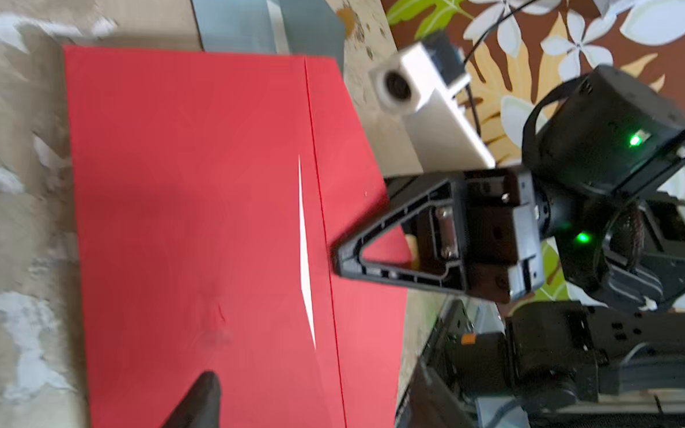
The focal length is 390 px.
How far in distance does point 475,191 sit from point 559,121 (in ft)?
0.263

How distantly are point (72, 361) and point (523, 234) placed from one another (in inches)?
8.52

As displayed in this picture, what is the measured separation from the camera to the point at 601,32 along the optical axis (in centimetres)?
57.3

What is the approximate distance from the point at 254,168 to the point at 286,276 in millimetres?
50

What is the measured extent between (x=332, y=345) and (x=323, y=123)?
0.353 feet

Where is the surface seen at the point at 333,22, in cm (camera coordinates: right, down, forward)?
(-0.8, -15.2, 31.3)

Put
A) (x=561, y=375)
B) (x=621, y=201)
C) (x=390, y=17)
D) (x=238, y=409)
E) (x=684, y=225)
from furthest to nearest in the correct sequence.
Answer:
(x=390, y=17) → (x=561, y=375) → (x=684, y=225) → (x=621, y=201) → (x=238, y=409)

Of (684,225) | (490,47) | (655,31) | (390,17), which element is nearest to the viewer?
(684,225)

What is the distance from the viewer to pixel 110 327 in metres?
0.153

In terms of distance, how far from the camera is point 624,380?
37.6cm

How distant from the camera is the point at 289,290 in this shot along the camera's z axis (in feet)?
0.612

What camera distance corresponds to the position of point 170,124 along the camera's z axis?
162 mm

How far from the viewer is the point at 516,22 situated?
2.032ft

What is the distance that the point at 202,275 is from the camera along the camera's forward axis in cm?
16.8

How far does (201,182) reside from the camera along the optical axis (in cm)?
16.7

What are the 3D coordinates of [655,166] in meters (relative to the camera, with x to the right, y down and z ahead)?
(0.180, -0.027, 0.233)

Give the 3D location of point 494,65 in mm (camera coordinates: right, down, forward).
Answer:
(256, -238, 651)

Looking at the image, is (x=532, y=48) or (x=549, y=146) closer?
(x=549, y=146)

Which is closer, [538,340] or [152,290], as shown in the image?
[152,290]

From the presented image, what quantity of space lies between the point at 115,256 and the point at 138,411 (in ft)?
0.193

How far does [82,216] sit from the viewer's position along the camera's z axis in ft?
0.486

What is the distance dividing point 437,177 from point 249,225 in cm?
11.3
